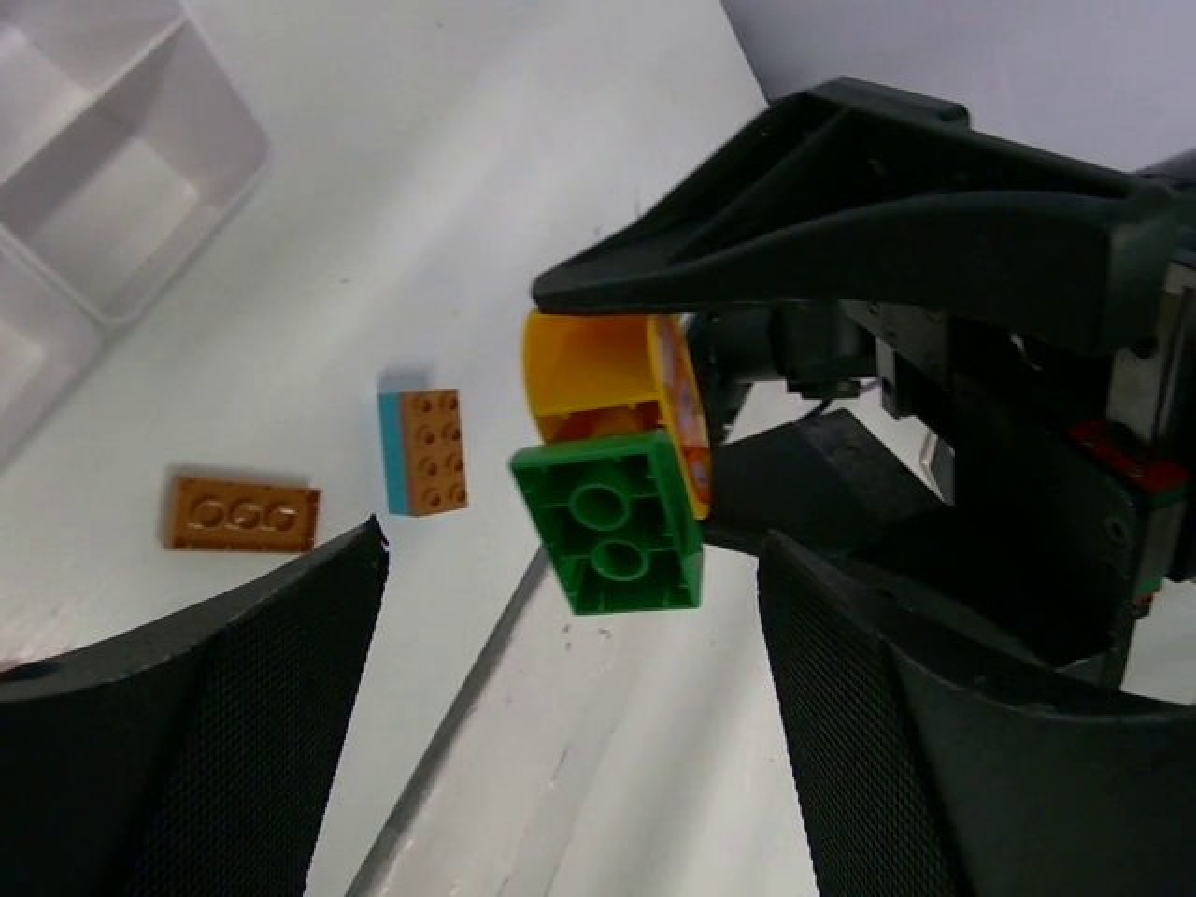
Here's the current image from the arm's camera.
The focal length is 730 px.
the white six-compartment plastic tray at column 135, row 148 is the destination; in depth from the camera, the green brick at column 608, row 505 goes farther
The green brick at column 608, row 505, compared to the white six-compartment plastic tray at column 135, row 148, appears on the right side in the image.
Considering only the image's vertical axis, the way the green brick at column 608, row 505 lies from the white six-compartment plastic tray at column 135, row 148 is down.
